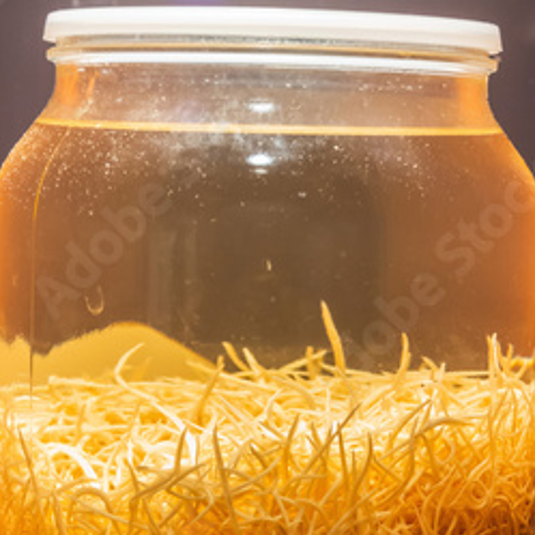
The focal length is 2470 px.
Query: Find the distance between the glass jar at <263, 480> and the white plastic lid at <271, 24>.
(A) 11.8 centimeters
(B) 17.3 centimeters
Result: A
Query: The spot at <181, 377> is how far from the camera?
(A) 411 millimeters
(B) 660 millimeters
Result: B
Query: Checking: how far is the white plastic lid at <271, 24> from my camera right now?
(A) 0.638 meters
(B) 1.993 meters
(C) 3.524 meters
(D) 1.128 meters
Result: A
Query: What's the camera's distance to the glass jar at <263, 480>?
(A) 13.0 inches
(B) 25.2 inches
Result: B
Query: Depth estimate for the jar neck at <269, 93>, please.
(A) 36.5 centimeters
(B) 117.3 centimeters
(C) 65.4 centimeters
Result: C
